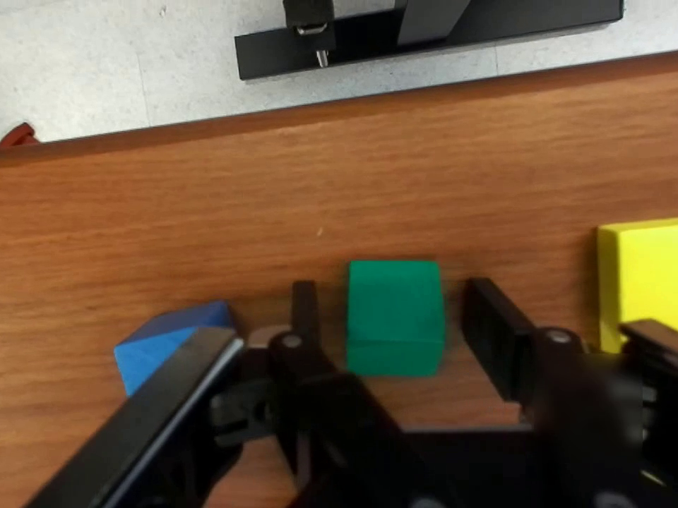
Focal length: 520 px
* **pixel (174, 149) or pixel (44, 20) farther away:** pixel (44, 20)
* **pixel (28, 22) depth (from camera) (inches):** 35.8
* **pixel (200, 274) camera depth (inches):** 7.3
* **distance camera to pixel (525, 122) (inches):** 6.8
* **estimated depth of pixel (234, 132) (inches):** 7.0
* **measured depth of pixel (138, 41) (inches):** 35.7
